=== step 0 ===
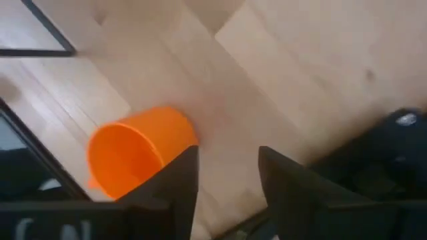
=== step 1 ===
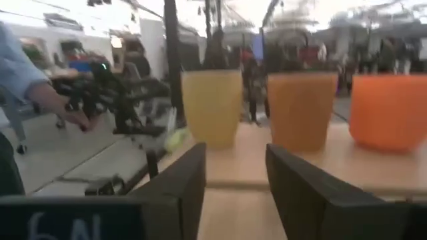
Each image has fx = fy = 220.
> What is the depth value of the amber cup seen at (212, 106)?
It's roughly 289 millimetres from the lens.
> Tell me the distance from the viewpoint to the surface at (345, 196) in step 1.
Around 60 millimetres.
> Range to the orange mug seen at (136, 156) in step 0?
Roughly 268 millimetres.
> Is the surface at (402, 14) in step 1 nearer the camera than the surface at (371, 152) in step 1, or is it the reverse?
Should be the surface at (371, 152) in step 1.
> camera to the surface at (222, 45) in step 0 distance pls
229 millimetres.
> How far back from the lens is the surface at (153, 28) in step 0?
It's roughly 248 millimetres from the lens.
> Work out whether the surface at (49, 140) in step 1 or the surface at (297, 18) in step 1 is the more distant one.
It's the surface at (297, 18) in step 1.
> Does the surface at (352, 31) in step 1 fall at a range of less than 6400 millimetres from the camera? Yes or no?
yes
